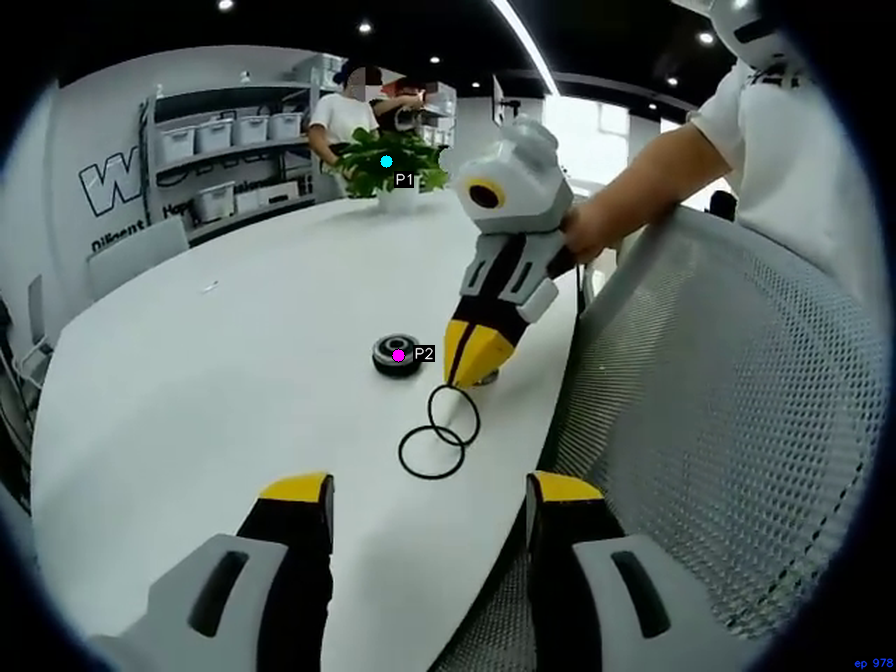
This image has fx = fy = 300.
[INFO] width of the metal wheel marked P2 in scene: 1.6 inches
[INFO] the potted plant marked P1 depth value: 30.3 inches
